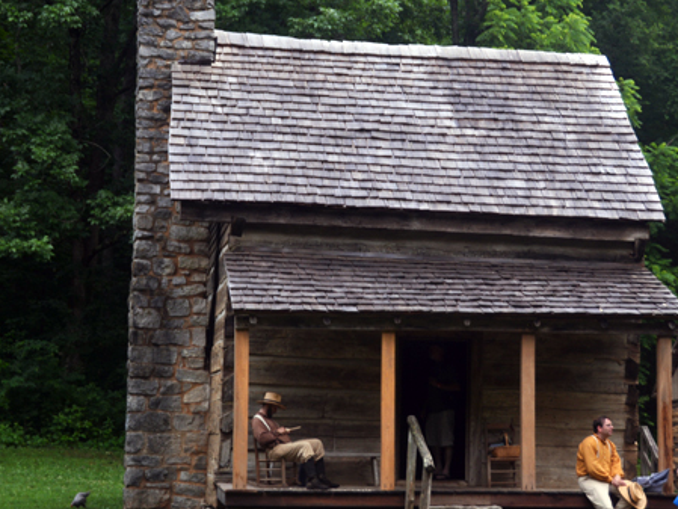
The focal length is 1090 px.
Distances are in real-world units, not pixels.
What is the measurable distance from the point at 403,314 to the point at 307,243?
2.29 meters

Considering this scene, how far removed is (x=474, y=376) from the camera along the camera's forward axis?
1537 centimetres

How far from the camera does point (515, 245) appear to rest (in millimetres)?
15672

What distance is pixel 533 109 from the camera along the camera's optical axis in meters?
17.4

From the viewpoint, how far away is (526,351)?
1383 centimetres

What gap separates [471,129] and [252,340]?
16.2 ft

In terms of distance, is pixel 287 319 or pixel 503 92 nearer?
pixel 287 319

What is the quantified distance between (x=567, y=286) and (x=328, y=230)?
3.35m

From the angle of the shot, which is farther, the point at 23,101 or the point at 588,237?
the point at 23,101

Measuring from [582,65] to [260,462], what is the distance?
886 centimetres

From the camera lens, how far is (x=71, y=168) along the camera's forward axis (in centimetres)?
2428

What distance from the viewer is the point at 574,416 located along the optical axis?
15.5 metres

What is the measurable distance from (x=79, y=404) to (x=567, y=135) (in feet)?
47.5

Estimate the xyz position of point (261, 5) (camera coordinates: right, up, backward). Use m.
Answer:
(-1.77, 5.72, -25.06)

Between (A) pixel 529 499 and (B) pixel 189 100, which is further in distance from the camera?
(B) pixel 189 100

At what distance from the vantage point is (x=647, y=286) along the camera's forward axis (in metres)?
14.9

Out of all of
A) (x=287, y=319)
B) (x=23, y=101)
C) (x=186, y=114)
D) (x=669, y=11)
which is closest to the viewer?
(x=287, y=319)

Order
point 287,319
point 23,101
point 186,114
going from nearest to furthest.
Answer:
point 287,319 → point 186,114 → point 23,101

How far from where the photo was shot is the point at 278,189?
48.6ft

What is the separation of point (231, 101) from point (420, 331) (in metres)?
4.69

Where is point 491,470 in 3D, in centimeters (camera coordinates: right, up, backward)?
(211, -298, -1503)

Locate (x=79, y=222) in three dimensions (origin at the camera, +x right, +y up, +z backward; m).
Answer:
(-6.23, 0.76, -26.20)

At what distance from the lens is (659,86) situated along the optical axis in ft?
102
